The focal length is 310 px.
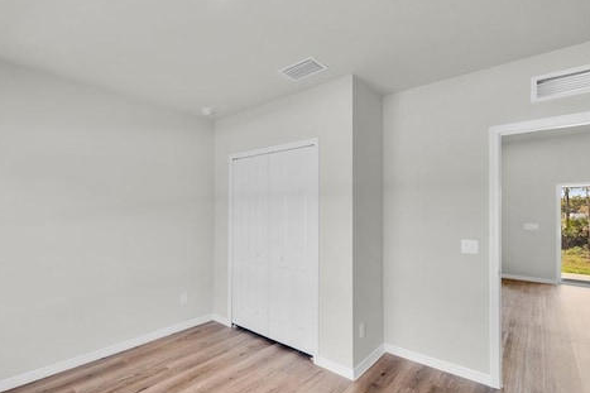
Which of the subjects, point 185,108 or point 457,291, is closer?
point 457,291

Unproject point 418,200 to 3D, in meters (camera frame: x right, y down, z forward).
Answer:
(1.16, 0.05, 3.17)

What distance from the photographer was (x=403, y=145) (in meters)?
3.28

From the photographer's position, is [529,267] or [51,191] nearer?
[51,191]

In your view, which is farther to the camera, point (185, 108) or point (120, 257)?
point (185, 108)

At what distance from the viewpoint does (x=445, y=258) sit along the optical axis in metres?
3.01

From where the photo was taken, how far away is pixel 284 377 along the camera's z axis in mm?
2664

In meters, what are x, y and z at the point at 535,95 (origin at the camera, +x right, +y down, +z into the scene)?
(1.81, -0.76, 2.69)

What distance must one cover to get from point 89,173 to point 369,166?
2688mm

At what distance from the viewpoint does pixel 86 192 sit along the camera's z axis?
108 inches

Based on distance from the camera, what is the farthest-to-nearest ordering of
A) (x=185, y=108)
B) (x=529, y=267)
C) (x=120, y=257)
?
(x=529, y=267)
(x=185, y=108)
(x=120, y=257)

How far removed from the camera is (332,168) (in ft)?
9.68

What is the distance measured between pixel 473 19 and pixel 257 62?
1.48 metres

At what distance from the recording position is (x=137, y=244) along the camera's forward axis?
3111 millimetres

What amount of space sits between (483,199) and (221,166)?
280cm

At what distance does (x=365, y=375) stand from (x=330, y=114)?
238cm

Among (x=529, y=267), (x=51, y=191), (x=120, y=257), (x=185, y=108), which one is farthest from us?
(x=529, y=267)

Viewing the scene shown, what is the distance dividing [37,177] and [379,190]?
10.4 ft

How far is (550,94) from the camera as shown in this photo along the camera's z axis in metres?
2.65

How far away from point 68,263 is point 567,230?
33.5 feet

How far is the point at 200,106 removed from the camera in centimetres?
352

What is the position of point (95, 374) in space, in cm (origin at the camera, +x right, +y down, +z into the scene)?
(-178, 158, 248)

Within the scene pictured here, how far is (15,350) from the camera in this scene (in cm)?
222
